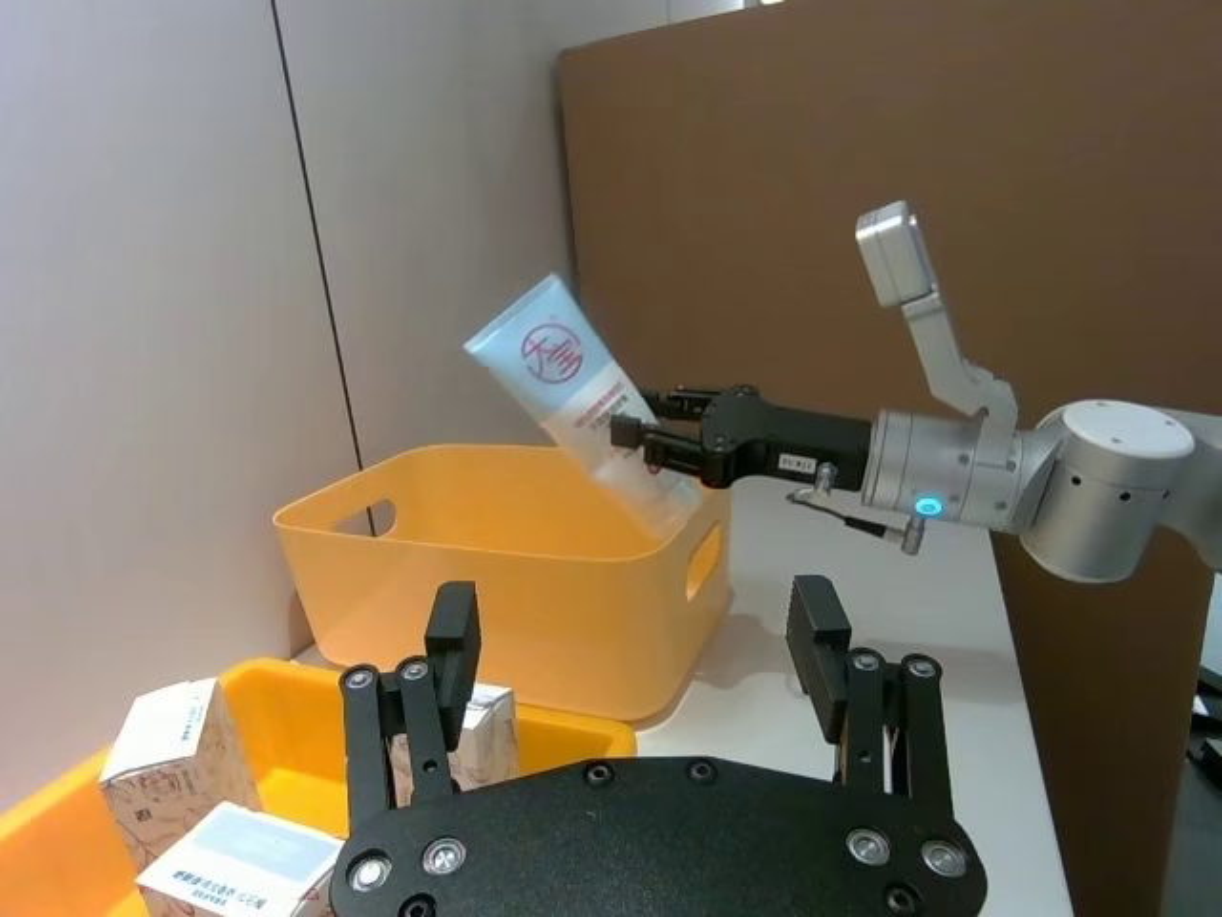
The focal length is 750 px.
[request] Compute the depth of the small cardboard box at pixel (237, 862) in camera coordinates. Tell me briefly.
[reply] Roughly 23.9 cm.
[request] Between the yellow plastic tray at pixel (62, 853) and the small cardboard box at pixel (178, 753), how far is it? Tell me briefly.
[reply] ~9.4 cm
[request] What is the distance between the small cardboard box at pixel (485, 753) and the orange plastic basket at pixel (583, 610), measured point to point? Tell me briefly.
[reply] I'd say 13.2 cm.
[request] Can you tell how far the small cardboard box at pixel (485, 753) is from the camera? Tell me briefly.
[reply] 30.4 cm from the camera.
